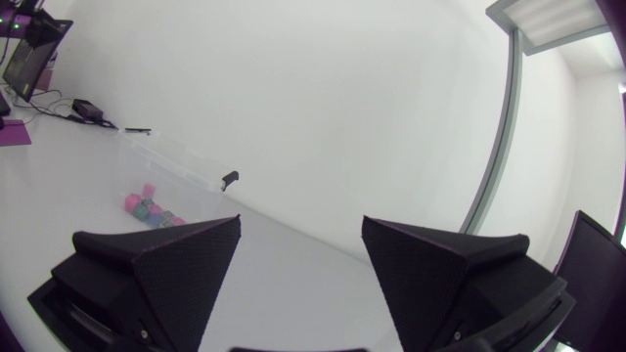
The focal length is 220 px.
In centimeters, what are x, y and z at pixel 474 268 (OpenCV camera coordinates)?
(4.1, 2.5, 3.7)

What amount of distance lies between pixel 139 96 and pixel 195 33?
39.5 cm

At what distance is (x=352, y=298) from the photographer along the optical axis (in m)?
0.50

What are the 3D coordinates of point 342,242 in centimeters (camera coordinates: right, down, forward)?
(15.0, 30.4, 81.9)

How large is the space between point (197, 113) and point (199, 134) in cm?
8.5

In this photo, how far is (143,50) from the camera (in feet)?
2.59

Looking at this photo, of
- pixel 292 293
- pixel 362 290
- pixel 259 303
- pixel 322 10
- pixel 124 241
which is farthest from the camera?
pixel 322 10

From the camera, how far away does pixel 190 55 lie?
0.79m

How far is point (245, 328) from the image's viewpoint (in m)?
0.29

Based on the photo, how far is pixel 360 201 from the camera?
804 mm

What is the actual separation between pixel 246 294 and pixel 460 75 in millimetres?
1088

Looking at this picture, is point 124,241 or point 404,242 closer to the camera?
point 124,241

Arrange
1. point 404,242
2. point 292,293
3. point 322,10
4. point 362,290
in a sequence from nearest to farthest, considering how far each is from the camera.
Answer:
point 404,242, point 292,293, point 362,290, point 322,10

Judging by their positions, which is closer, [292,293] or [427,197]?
[292,293]

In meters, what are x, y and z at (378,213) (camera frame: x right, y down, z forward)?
(0.282, 0.187, 0.805)

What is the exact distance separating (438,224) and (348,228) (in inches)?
15.82

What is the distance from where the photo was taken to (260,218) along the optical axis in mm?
771

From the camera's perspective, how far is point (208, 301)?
0.227 feet

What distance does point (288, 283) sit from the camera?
47.1 cm

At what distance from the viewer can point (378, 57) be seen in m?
0.76

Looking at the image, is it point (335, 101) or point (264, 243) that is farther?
point (335, 101)

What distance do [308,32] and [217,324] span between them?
3.036ft

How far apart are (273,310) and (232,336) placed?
0.382 ft
